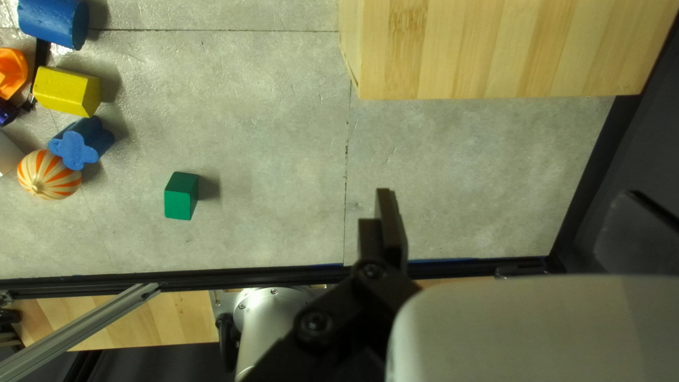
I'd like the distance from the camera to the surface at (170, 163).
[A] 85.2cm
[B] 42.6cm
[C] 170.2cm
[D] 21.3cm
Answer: [B]
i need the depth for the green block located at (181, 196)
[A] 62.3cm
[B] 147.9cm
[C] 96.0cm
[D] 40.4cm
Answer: [D]
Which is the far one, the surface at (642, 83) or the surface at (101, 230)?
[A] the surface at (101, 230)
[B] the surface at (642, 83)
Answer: [A]
